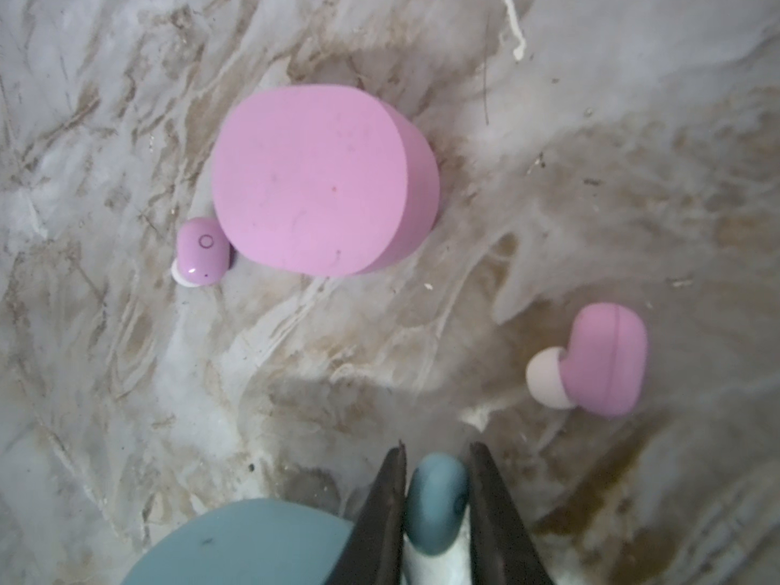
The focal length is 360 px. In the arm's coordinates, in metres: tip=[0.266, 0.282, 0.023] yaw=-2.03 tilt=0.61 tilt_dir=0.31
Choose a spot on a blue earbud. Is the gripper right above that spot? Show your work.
Blue earbud: at (436, 503)
Going straight down, the gripper lands at: (433, 465)
Gap right in the picture ≈ 0.005 m
Gap up in the picture ≈ -0.002 m
Picture right, in the arm's axes = (cos(yaw), sin(yaw)) = (cos(-2.03), sin(-2.03)) = (-0.443, -0.896)
Picture up, in the arm's axes = (-sin(yaw), cos(yaw)) = (0.896, -0.443)
Move = gap right * picture right + gap up * picture up = 0.005 * (-0.443, -0.896) + (-0.002) * (0.896, -0.443) = (-0.004, -0.004) m
Target = tip + move = (0.266, 0.282) + (-0.004, -0.004) = (0.262, 0.278) m
Length of the move = sqrt((-0.004)^2 + (-0.004)^2) = 0.006 m
Lined up (within 0.02 m)? 0.006 < 0.02, so yes
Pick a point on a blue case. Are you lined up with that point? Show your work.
Blue case: at (243, 543)
Going straight down, the gripper lands at: (433, 465)
Gap right in the picture ≈ -0.041 m
Gap up in the picture ≈ -0.016 m
Picture right, in the arm's axes = (cos(yaw), sin(yaw)) = (cos(-2.03), sin(-2.03)) = (-0.443, -0.896)
Picture up, in the arm's axes = (-sin(yaw), cos(yaw)) = (0.896, -0.443)
Move = gap right * picture right + gap up * picture up = -0.041 * (-0.443, -0.896) + (-0.016) * (0.896, -0.443) = (0.004, 0.044) m
Target = tip + move = (0.266, 0.282) + (0.004, 0.044) = (0.270, 0.326) m
Length of the move = sqrt(0.004^2 + 0.044^2) = 0.044 m
Lined up (within 0.02 m)? 0.044 >= 0.02, so no
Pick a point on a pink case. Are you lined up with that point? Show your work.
Pink case: at (310, 180)
Going straight down, the gripper lands at: (433, 465)
Gap right in the picture ≈ -0.019 m
Gap up in the picture ≈ 0.068 m
Picture right, in the arm's axes = (cos(yaw), sin(yaw)) = (cos(-2.03), sin(-2.03)) = (-0.443, -0.896)
Picture up, in the arm's axes = (-sin(yaw), cos(yaw)) = (0.896, -0.443)
Move = gap right * picture right + gap up * picture up = -0.019 * (-0.443, -0.896) + 0.068 * (0.896, -0.443) = (0.069, -0.013) m
Target = tip + move = (0.266, 0.282) + (0.069, -0.013) = (0.335, 0.269) m
Length of the move = sqrt(0.069^2 + (-0.013)^2) = 0.070 m
Lined up (within 0.02 m)? 0.070 >= 0.02, so no
